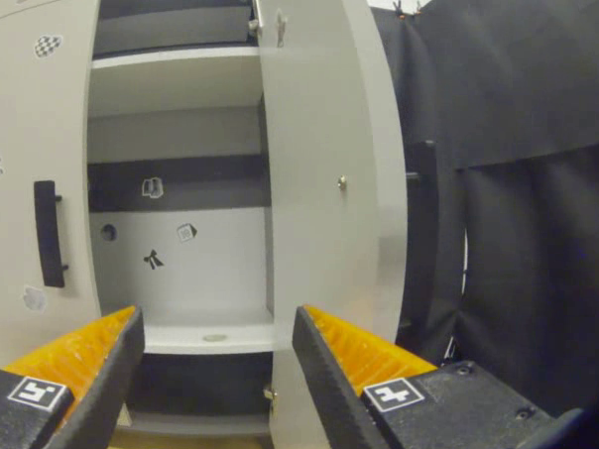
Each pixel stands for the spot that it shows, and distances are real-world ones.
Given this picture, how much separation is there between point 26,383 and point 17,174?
1.239ft

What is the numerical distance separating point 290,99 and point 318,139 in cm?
8.0

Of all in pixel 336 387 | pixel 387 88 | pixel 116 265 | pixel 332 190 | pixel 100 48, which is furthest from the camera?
pixel 116 265

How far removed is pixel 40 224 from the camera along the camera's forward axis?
268 millimetres

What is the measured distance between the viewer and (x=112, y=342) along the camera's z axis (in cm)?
10.5

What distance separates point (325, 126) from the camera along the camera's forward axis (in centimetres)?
17.7

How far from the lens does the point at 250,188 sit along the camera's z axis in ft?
2.057

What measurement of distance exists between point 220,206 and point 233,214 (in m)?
0.032

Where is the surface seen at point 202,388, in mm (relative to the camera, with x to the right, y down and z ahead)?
(-172, 393, 561)

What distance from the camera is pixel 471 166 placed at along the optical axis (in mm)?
941

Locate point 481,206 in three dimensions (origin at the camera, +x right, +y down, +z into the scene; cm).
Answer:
(61.1, -4.4, 92.9)

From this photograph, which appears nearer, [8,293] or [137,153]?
[8,293]

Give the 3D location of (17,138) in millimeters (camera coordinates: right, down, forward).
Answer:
(-356, -120, 273)

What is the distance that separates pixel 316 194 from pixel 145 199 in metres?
0.509

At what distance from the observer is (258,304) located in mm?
673

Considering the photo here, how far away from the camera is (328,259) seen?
0.645 ft

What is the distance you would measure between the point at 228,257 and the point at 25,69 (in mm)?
544

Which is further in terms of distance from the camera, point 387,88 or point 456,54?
point 456,54

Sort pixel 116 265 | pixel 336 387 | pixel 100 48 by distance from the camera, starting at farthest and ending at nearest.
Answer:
pixel 116 265
pixel 100 48
pixel 336 387

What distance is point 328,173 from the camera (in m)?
0.184

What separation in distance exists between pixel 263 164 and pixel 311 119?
1.390 feet

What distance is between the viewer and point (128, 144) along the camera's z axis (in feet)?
1.853

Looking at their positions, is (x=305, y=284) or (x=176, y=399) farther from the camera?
(x=176, y=399)
